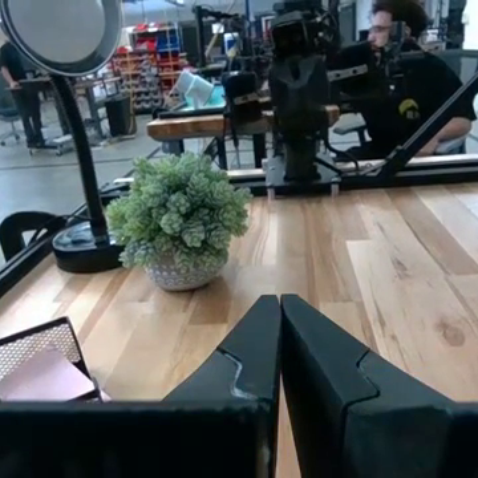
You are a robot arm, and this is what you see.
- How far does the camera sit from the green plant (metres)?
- 0.396 meters
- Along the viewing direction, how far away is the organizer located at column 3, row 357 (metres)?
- 0.328 meters
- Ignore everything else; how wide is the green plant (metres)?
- 0.142 meters
